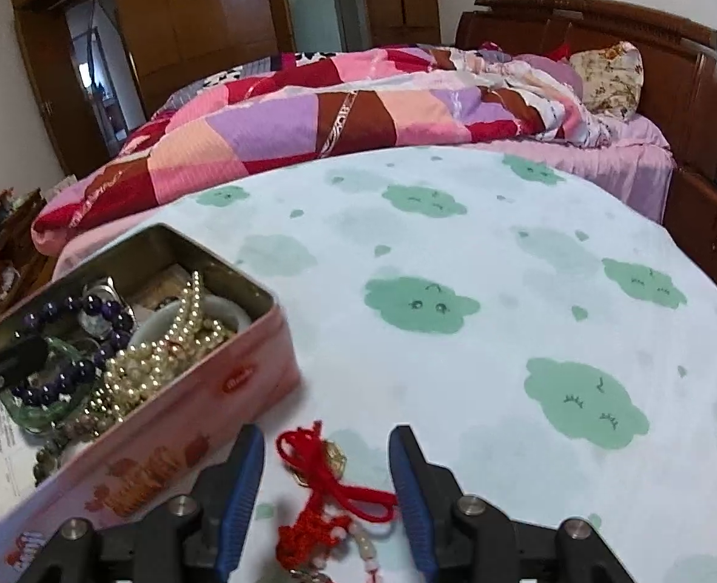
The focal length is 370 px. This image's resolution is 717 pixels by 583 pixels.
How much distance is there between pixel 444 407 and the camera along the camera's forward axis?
0.517 ft

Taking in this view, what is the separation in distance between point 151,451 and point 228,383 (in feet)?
0.139

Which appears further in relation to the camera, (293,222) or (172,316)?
(293,222)

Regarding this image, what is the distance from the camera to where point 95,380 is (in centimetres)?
16.1

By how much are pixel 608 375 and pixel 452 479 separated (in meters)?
0.130

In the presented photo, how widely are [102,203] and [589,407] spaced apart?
922 mm

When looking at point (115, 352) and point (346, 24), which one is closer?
point (115, 352)

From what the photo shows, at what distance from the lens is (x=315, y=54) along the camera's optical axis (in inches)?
71.53

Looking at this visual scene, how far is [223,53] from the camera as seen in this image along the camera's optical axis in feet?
8.136

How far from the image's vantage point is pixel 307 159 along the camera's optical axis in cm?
78.6

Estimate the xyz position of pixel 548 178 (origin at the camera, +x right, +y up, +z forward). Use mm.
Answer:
(185, 114, 316)

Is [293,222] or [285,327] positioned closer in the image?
[285,327]

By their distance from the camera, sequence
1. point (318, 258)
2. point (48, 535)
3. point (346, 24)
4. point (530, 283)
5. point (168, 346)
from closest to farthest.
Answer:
point (48, 535) → point (168, 346) → point (530, 283) → point (318, 258) → point (346, 24)

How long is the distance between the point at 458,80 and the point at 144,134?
1.066 metres

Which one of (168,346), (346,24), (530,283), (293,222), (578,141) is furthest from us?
(346,24)

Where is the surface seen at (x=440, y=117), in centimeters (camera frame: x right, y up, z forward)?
(21.2, 44.2, 85.4)

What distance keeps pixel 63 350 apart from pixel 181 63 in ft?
10.615

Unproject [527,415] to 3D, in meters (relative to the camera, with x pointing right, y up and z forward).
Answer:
(0.078, -0.053, 0.149)

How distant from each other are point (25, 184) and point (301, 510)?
10.221ft

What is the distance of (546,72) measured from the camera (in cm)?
106.6

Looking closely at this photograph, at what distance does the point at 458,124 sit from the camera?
860 millimetres

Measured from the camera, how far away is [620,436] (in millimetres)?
132

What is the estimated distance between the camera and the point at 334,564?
10.7 centimetres
